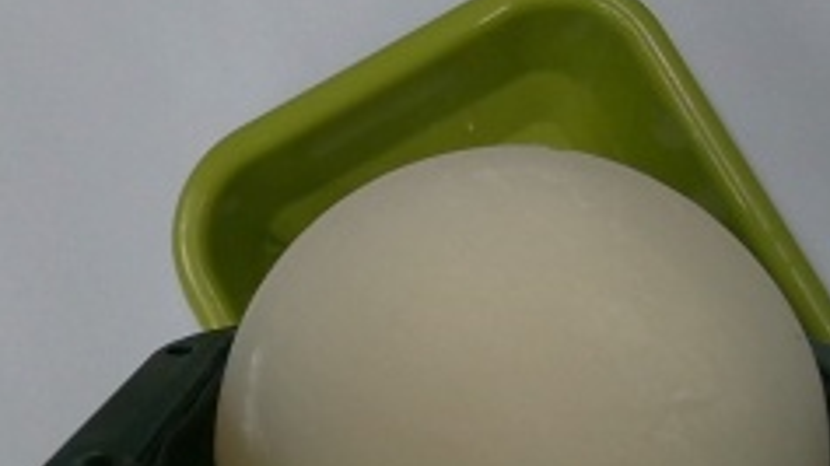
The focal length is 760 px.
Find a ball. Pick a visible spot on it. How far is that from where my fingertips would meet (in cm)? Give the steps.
Where the fingertips would meet: pixel (486, 362), depth ≈ 11.2 cm
Ball: pixel (523, 429), depth ≈ 7.1 cm
Ahead = object depth − fingertip depth = 7.1 − 11.2 = -4.1 cm
Right of the fingertips ≈ 0.0 cm
Down from the fingertips ≈ 0.4 cm
Distance = √(ahead² + right² + down²) = √((-4.1)² + 0.0² + 0.4²) = 4.1 cm
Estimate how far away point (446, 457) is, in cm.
7.2
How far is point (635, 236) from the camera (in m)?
0.073
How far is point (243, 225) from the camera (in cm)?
13.9
